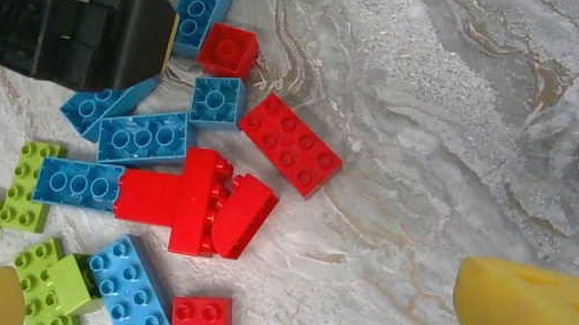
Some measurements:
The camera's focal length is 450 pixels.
Reading the camera's view from left to right, is the gripper reached after the blue brick at [134, 293]? Answer: Yes
If a horizontal line swept up the image from its bottom edge, which would it touch first, the blue brick at [134, 293] or the blue lego at [86, 185]? Answer: The blue brick
Sweeping a ruler's edge top-to-bottom across the picture, which object does it meet first, the blue brick at [134, 293] or the blue lego at [86, 185]? Answer: The blue lego
